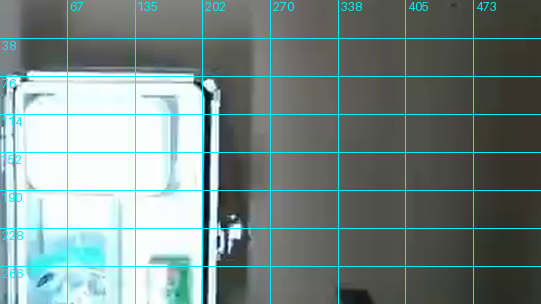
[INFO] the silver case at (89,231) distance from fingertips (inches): 15.0
